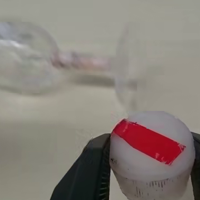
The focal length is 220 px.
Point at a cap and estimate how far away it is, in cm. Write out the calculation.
Location: (151, 156)
Opposite edges: (110, 146), (193, 146)
Size in pixels = 193 - 110 = 83 px
Real size: about 3.1 cm
Depth = focal length * real size / size in pixels = 220 * 3.1 / 83 = 8.2 cm
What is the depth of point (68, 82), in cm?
23.9
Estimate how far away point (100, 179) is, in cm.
6.5
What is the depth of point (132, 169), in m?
0.077
